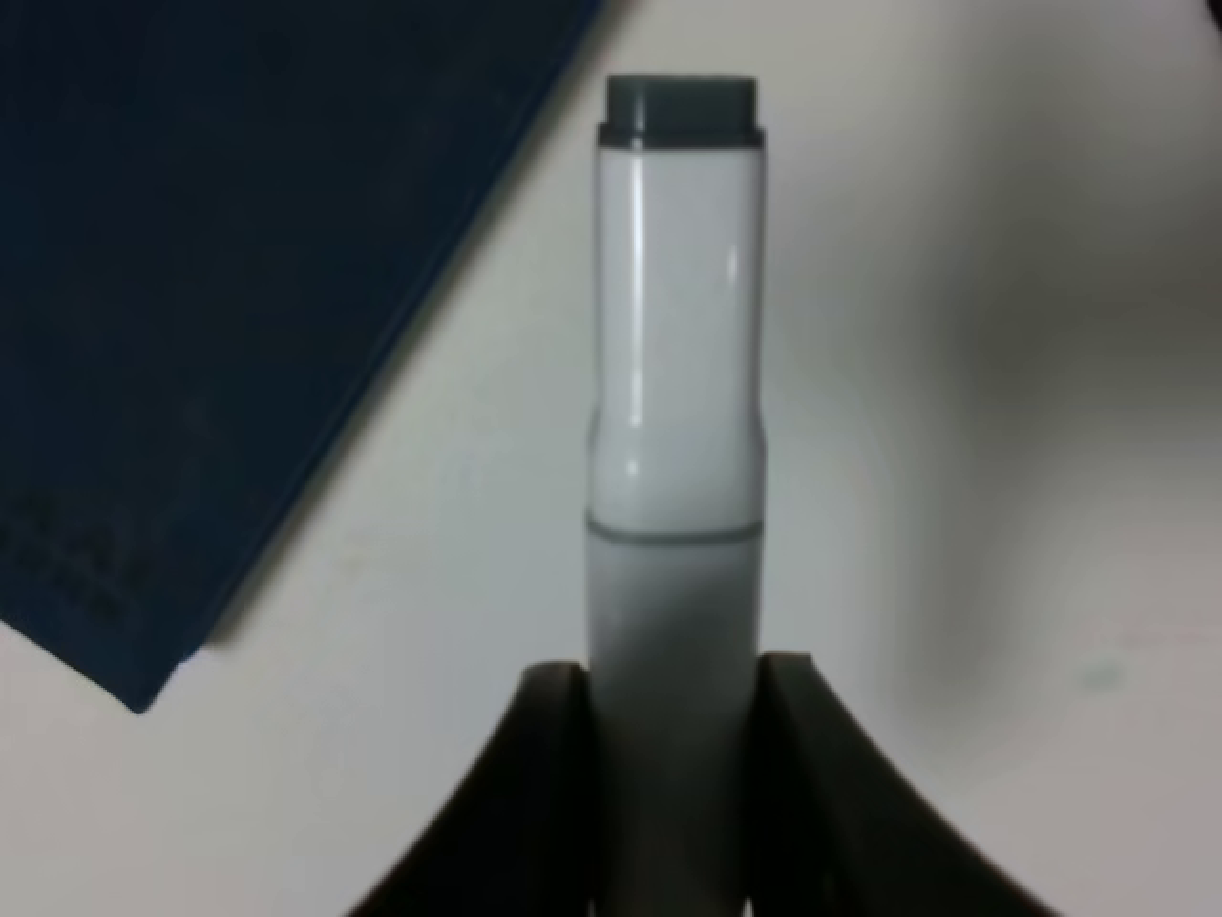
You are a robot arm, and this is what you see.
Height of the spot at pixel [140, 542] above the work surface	1.8 centimeters.
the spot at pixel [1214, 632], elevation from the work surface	0.0 centimeters.
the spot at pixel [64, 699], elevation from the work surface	0.0 centimeters.
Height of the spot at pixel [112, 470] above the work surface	1.8 centimeters.
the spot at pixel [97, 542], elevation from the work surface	1.8 centimeters.
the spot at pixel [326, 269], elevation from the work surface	1.7 centimeters.
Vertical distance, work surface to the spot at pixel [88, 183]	1.6 centimeters.
